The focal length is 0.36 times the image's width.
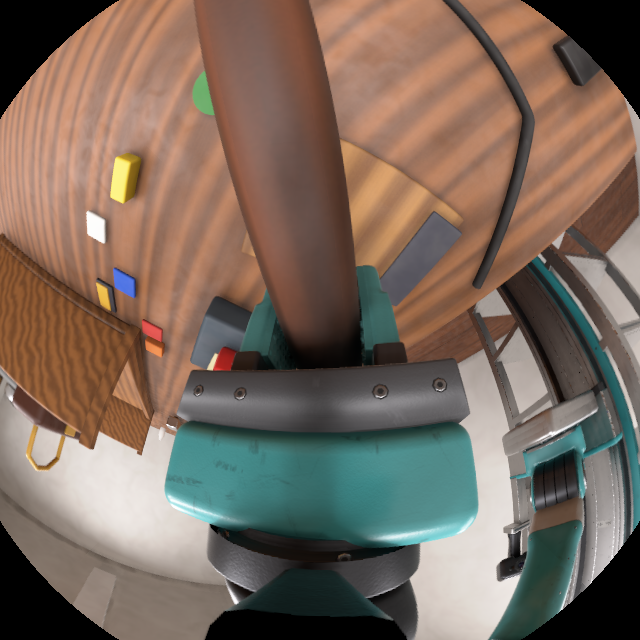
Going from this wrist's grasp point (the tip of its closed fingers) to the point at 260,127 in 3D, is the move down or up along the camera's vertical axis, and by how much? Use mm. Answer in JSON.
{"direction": "up", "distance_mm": 32}

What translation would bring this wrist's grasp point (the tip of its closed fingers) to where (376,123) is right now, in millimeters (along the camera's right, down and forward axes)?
(49, -171, 23)

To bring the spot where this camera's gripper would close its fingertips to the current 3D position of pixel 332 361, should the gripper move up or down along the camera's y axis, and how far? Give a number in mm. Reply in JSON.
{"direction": "down", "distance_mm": 32}

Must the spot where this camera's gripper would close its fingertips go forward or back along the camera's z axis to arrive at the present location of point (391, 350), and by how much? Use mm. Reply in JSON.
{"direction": "back", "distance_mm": 56}

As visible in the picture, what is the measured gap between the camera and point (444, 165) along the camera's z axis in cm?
17.4

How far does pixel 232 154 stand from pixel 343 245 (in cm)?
4.4

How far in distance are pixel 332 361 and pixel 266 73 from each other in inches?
4.03

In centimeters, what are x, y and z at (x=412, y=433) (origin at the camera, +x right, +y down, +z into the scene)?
(2.4, 3.0, 5.1)

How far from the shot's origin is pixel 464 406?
51 mm

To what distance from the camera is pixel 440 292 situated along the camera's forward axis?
0.304 metres

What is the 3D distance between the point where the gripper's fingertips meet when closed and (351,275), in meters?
0.053

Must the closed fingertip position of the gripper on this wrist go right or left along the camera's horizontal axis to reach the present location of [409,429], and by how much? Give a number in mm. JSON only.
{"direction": "right", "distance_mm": 20}

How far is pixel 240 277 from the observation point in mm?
304

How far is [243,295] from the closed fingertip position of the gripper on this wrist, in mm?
234

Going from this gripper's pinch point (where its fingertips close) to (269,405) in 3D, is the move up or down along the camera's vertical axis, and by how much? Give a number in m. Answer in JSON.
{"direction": "down", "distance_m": 0.039}

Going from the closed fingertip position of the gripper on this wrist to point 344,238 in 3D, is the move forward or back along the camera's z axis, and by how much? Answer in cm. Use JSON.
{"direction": "back", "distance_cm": 6.3}

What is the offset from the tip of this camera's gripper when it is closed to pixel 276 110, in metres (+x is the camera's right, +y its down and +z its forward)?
(-0.014, -0.035, -0.094)

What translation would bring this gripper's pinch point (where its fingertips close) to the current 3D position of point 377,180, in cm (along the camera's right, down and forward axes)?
(5.3, -12.5, 6.2)

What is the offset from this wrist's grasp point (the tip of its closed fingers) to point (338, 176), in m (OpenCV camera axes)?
(0.002, -0.027, -0.075)

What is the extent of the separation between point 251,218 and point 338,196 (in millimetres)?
26
